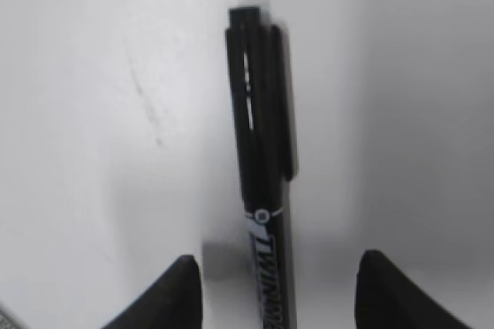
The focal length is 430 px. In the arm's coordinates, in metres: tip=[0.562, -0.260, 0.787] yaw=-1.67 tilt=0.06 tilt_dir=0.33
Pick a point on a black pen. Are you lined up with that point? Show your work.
Black pen: pixel (256, 57)
Spot straight below the gripper: (280, 286)
Error right in the picture ≈ -0.005 m
Error up in the picture ≈ 0.061 m
Picture right, in the arm's axes = (cos(yaw), sin(yaw)) = (cos(-1.67), sin(-1.67)) = (-0.099, -0.995)
Picture up, in the arm's axes = (-sin(yaw), cos(yaw)) = (0.995, -0.099)
Move = error right × picture right + error up × picture up = -0.005 × (-0.099, -0.995) + 0.061 × (0.995, -0.099) = (0.061, -0.001) m
Goal = tip + move = (0.562, -0.260) + (0.061, -0.001) = (0.623, -0.261) m
Distance to move = √(0.061² + (-0.001)²) = 0.061 m
Lined up (within 0.02 m)? 0.061 ≥ 0.02, so no
